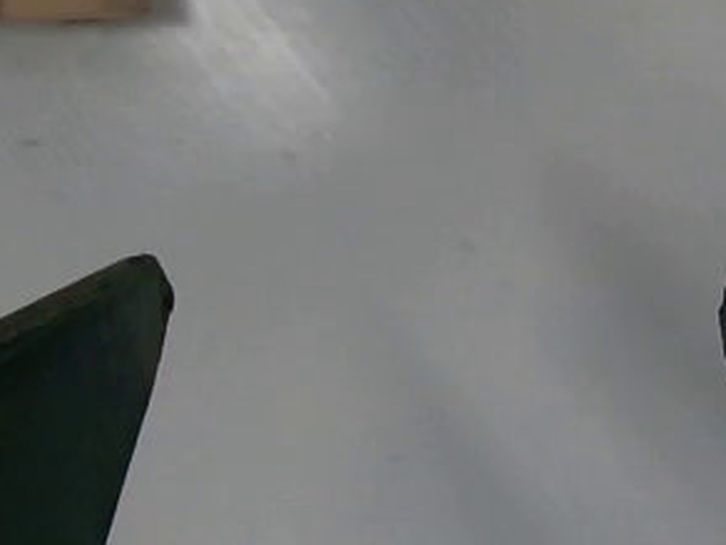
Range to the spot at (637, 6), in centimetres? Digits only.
25.5

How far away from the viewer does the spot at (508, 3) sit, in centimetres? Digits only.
26.3

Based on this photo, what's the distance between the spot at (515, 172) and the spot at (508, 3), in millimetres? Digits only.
47

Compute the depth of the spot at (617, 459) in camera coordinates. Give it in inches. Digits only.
11.1

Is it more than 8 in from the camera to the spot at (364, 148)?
yes

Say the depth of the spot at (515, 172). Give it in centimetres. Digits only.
27.3

